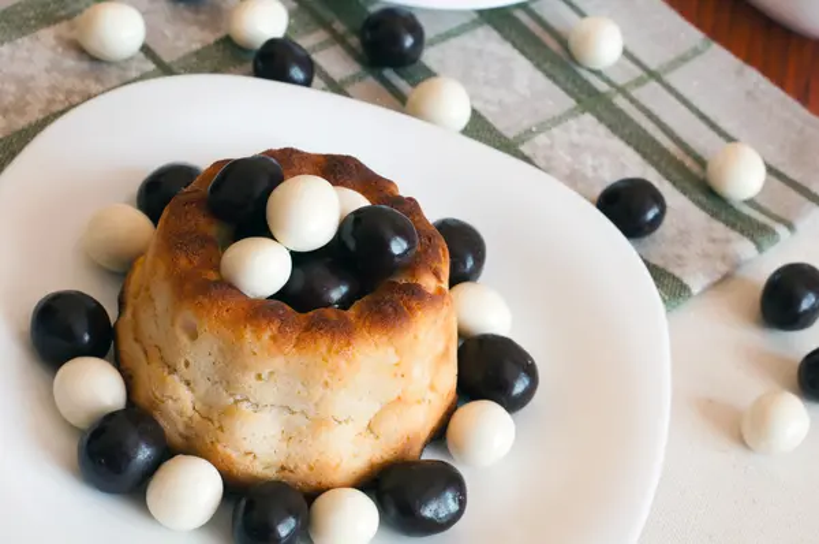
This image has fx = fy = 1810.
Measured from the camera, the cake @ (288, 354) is 37.2 cm away.
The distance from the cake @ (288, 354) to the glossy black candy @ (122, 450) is 3.9 cm.
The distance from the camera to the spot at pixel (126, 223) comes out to 41.2 cm.
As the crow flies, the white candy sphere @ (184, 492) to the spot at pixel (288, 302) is 4.6 cm.
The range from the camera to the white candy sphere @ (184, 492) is 36.9 cm.
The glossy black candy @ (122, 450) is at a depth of 37.0 cm.
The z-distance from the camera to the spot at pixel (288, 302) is 38.4 cm.
